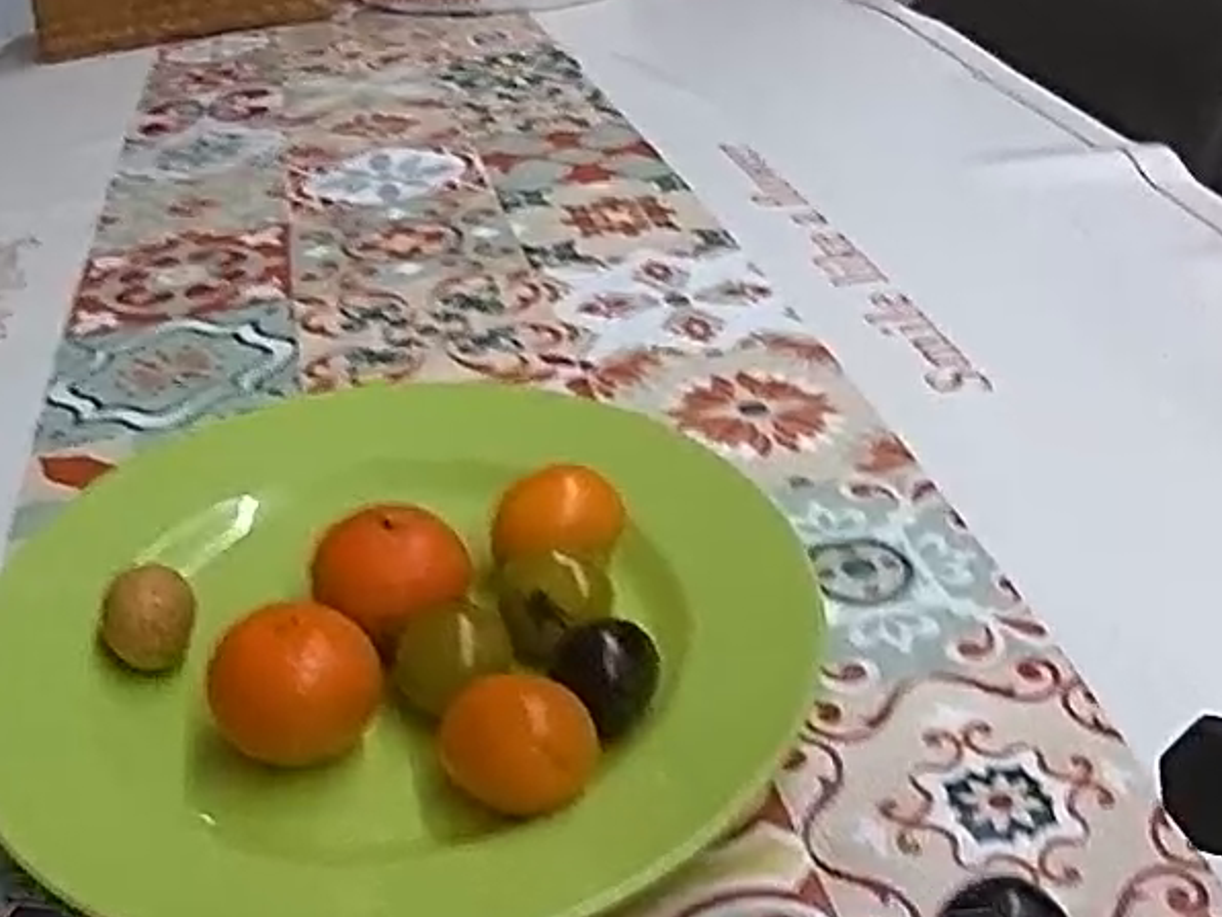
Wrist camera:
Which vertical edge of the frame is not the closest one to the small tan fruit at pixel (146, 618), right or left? right
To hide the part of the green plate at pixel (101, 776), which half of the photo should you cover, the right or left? left
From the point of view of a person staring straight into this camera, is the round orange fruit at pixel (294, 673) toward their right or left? right
